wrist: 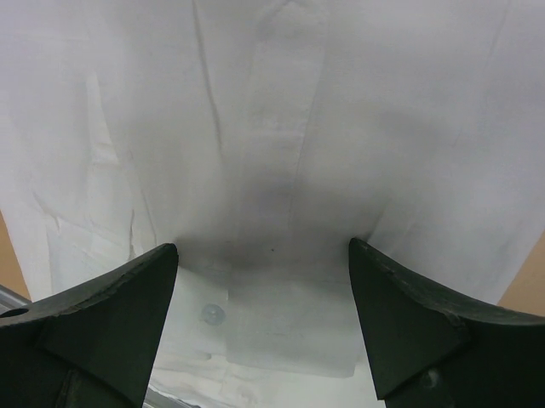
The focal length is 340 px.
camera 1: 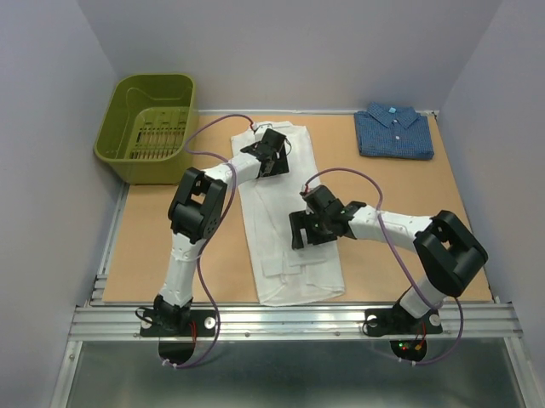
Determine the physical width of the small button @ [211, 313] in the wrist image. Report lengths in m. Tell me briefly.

roughly 0.012m

